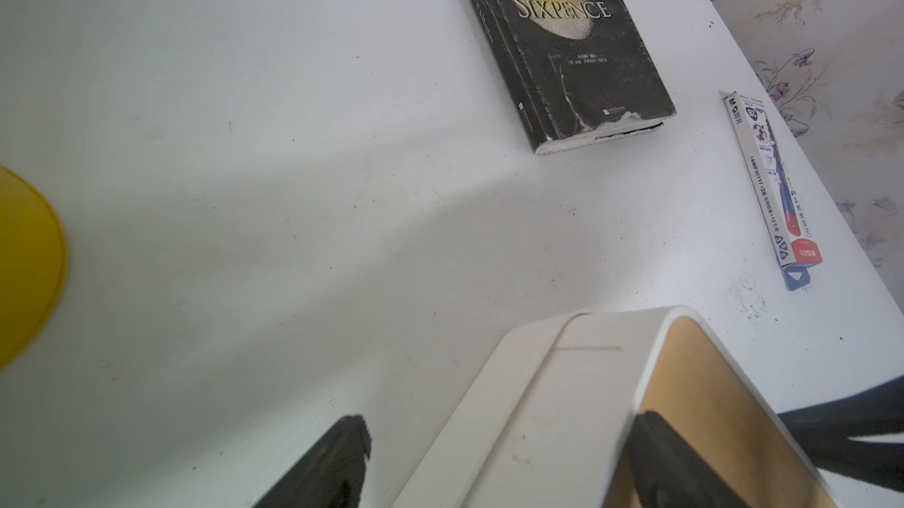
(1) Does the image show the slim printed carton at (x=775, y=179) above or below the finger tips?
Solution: above
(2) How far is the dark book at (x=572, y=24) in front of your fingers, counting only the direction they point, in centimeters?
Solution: 26.6 centimeters
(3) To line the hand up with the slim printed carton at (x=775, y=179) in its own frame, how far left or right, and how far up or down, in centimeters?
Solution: right by 28.2 centimeters / down by 3.6 centimeters
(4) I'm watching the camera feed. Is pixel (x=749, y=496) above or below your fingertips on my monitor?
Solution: below
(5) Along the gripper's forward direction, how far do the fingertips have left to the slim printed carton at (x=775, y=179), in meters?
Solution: 0.285 meters
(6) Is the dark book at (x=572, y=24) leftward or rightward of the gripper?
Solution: right
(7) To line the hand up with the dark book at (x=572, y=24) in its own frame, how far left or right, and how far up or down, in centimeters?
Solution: right by 5.8 centimeters / up by 9.5 centimeters
